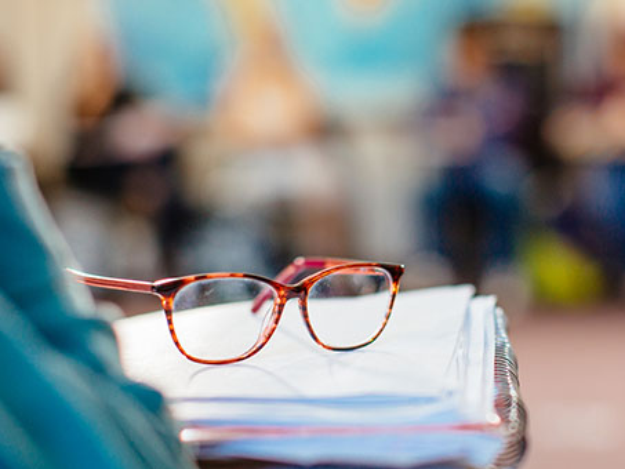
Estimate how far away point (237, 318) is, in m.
0.58
